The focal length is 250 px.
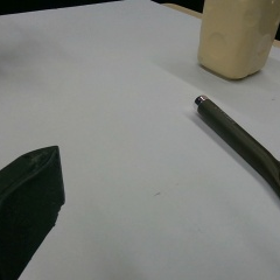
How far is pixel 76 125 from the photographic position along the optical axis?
0.267 metres

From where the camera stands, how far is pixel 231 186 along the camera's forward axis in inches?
8.04

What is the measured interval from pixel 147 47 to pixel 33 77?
0.188 m

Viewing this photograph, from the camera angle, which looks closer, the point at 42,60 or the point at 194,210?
the point at 194,210

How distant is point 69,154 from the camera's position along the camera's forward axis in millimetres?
236

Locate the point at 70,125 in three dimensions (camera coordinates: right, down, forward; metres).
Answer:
(-0.070, -0.015, 0.268)

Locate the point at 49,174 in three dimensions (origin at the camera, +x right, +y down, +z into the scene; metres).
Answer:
(-0.027, 0.010, 0.079)

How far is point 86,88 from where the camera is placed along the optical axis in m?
0.325

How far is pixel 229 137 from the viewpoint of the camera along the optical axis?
234 millimetres

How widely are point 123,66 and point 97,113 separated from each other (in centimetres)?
12.2

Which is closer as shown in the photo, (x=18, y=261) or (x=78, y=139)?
(x=18, y=261)

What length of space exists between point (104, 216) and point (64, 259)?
3.7 centimetres

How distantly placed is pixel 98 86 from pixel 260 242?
9.86 inches

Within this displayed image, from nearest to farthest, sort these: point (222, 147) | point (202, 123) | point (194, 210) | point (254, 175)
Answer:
point (194, 210) < point (254, 175) < point (222, 147) < point (202, 123)

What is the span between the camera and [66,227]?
18.1 cm

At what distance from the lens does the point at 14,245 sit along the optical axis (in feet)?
0.210

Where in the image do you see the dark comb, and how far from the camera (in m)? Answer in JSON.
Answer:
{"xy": [267, 167], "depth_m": 0.201}

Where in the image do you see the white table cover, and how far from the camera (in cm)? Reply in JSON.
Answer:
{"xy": [110, 88], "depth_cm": 32.5}

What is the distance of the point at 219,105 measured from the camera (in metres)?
0.294
